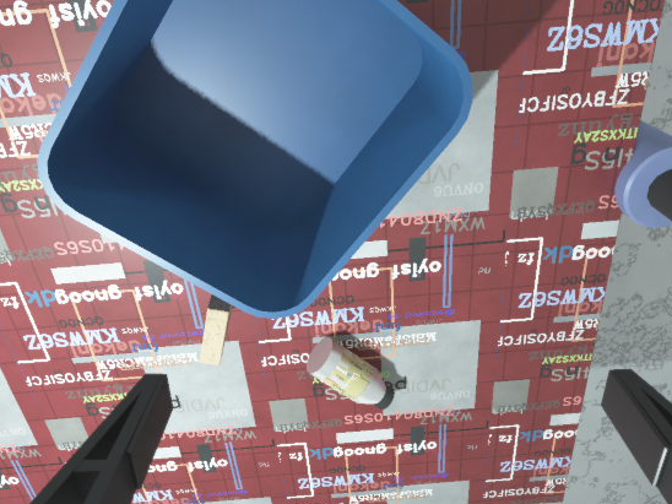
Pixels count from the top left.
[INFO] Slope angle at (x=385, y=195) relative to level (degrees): 89
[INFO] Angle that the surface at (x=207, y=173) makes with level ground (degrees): 0
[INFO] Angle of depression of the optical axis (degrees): 60
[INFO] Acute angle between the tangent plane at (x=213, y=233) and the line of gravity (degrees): 0
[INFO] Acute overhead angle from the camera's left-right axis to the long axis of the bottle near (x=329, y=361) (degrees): 41
